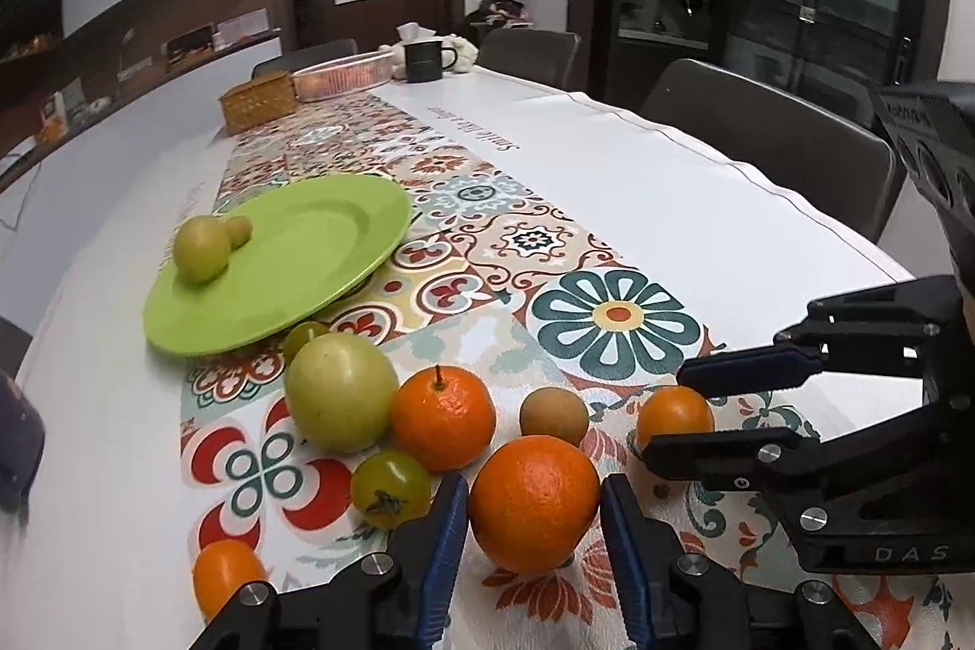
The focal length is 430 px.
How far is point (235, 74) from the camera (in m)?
1.083
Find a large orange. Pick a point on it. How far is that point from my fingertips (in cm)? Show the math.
Where the fingertips would meet: pixel (533, 488), depth ≈ 13.1 cm
Large orange: pixel (534, 516), depth ≈ 10.4 cm
Forward = object depth − fingertip depth = 10.4 − 13.1 = -2.7 cm
Right of the fingertips ≈ 0.0 cm
Down from the fingertips ≈ 0.1 cm
Total distance = √(forward² + right² + down²) = √((-2.7)² + 0.0² + 0.1²) = 2.7 cm
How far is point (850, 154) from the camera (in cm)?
33.5
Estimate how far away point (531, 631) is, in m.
0.125
